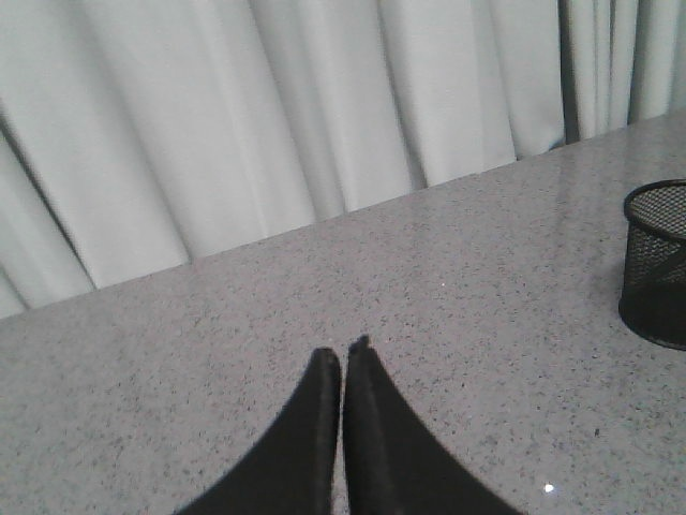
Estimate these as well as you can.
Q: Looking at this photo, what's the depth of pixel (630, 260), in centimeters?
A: Its depth is about 38.5 centimeters.
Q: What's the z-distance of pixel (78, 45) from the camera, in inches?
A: Its depth is about 18.6 inches.
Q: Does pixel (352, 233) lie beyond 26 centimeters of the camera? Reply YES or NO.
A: YES
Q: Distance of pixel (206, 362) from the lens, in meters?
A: It's about 0.452 meters away.
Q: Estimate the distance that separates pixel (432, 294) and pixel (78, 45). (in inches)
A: Just about 15.2 inches.
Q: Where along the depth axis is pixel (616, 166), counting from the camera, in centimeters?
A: Depth: 63.3 centimeters.
